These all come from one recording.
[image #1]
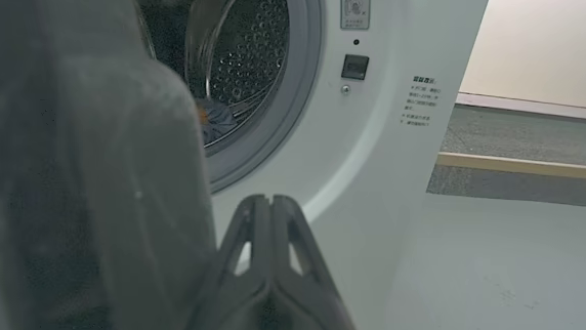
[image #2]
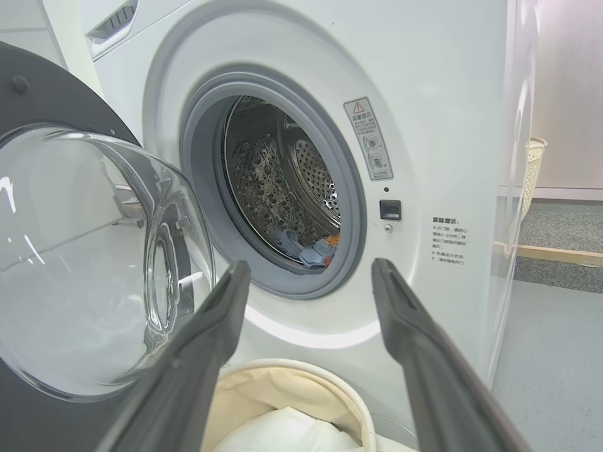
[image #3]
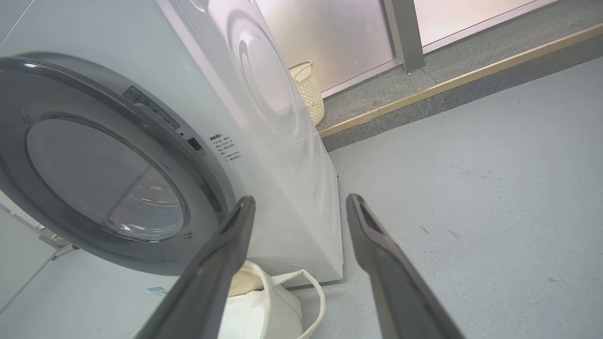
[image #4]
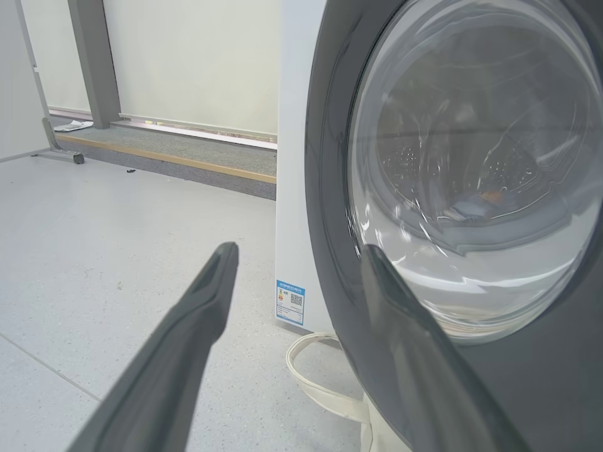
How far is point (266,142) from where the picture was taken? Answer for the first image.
It's about 50.2 cm away.
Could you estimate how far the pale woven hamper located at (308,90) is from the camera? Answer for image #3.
The camera is 100.7 cm from the pale woven hamper located at (308,90).
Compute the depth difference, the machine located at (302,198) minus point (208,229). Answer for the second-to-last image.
My estimate is 7.9 cm.
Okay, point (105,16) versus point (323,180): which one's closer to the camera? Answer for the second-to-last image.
Should be point (105,16).
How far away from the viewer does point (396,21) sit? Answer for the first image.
Approximately 44.3 cm.
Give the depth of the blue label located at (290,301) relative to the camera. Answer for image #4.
Estimated at 72.4 cm.
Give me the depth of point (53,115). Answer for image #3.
Roughly 35.6 cm from the viewpoint.
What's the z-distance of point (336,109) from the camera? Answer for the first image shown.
It's roughly 48.4 cm from the lens.
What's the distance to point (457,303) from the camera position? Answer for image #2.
Point (457,303) sits about 31.2 cm away.
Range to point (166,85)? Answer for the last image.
It's roughly 184.4 cm from the lens.
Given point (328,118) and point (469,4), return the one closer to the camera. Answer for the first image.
Point (469,4).
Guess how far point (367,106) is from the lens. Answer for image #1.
48.5 cm.
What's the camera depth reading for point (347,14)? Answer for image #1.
43.6 cm, roughly.
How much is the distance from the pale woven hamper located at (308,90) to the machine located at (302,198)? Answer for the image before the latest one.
~65.8 cm
